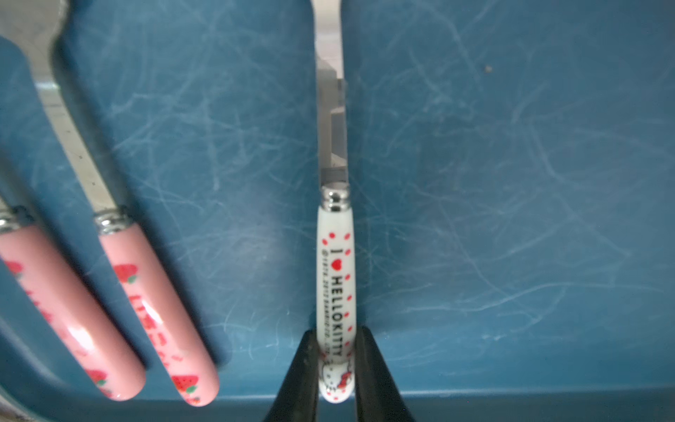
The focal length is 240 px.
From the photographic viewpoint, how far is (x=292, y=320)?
0.321 ft

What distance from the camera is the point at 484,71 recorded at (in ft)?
0.204

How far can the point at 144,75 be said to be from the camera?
64 millimetres

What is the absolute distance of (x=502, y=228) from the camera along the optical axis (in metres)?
0.079

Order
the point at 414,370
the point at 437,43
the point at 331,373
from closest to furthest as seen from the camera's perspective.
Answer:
the point at 437,43 → the point at 331,373 → the point at 414,370

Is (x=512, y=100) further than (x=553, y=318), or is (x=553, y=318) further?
(x=553, y=318)

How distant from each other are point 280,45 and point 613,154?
0.328 ft

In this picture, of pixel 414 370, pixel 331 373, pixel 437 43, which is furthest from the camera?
pixel 414 370

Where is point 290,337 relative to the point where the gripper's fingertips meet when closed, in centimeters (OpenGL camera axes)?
(-2.0, -0.2, -0.7)

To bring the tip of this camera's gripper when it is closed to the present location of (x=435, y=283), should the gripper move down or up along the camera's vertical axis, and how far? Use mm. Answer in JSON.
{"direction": "up", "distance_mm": 24}

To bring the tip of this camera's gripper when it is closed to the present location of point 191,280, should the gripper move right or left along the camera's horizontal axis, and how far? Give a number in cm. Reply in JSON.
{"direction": "left", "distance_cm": 5.6}

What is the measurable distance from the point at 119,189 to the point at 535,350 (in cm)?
17.1

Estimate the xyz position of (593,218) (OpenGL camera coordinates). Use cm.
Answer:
(8.6, -0.4, -7.8)

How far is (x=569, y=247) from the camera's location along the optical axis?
0.082 m

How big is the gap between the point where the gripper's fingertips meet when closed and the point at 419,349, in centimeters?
3.8

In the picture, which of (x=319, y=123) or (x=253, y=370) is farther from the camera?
(x=253, y=370)

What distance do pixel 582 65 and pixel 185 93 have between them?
10.7 cm

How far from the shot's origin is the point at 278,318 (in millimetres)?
97

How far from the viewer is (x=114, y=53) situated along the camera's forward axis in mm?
62

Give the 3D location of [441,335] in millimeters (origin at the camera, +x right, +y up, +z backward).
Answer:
(45, -50, -99)

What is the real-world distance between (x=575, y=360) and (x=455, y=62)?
131 mm

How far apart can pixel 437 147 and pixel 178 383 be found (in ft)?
0.423

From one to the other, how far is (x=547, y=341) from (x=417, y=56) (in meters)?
0.119

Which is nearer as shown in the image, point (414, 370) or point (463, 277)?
point (463, 277)

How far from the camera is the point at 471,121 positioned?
67 mm

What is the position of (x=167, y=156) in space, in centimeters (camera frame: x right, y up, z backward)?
(-5.1, 1.4, -7.2)

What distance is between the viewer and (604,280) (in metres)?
0.087
